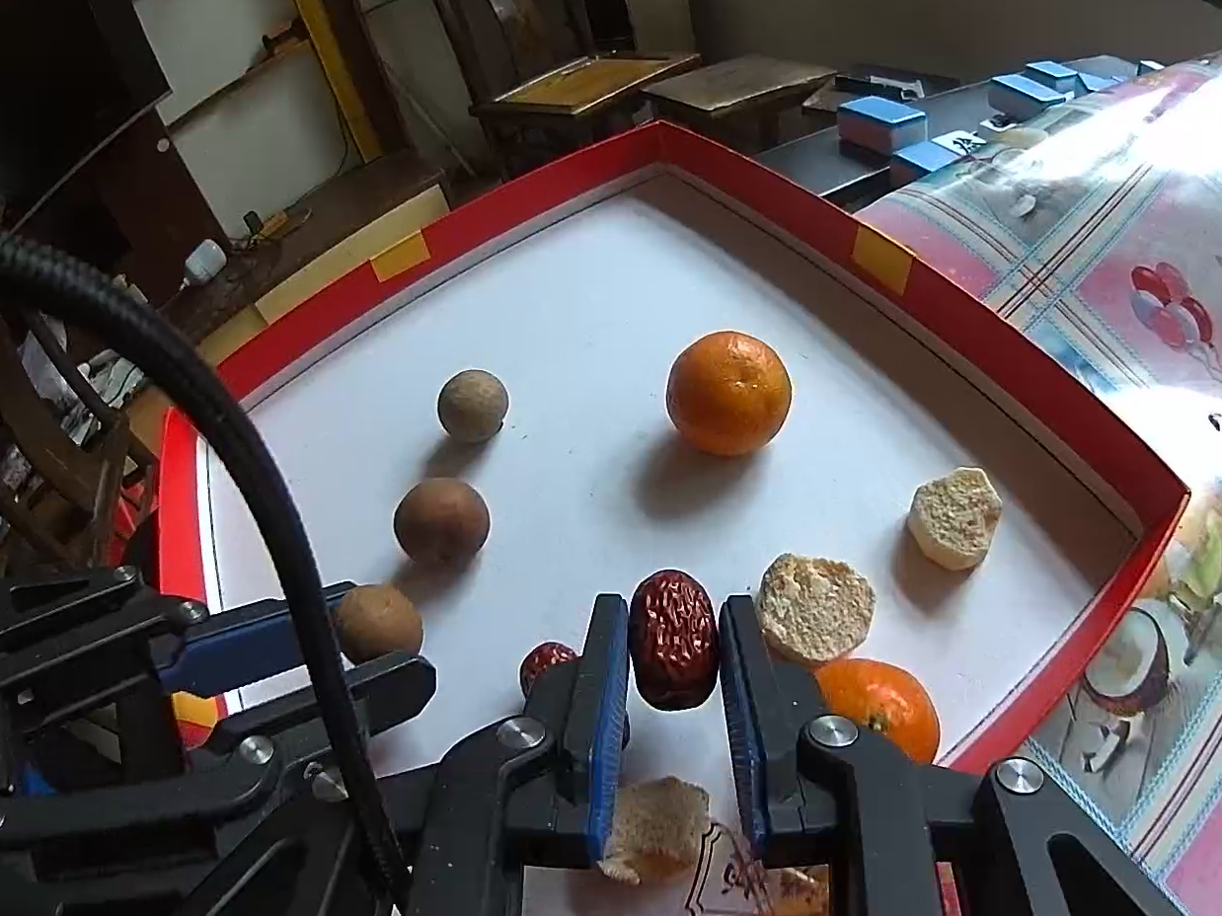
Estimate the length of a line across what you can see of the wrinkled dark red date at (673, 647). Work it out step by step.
Real size ≈ 2.8 cm
Opposite edges: (669, 569), (677, 708)
Size in pixels = √((677 - 669)² + (708 - 569)²) = 139 px
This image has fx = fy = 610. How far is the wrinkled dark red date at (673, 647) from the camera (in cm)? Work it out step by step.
Distance = focal length · real size / size in pixels = 610 · 2.8 / 139 = 12.3 cm
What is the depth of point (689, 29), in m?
1.502
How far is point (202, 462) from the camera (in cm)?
20.9
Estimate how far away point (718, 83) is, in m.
1.111
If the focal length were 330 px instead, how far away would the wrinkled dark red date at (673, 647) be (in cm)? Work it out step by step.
Distance = focal length · real size / size in pixels = 330 · 2.8 / 139 = 6.6 cm
